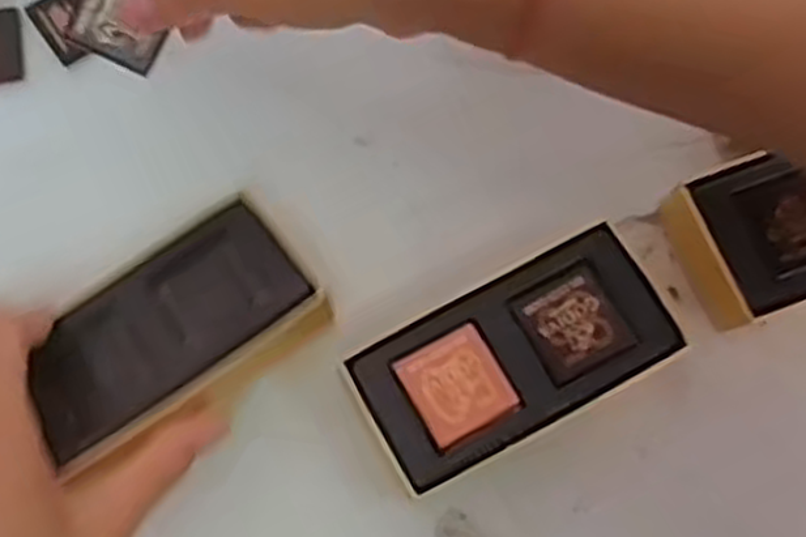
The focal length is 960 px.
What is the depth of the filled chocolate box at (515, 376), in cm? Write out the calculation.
Edge pixels: (377, 432), (651, 282)
Actual span ≈ 11.5 cm
Span in pixels = sqrt((651 - 377)^2 + (432 - 282)^2) = 312 px
Depth = focal length * actual span / span in pixels = 960 * 11.5 / 312 = 35.4 cm
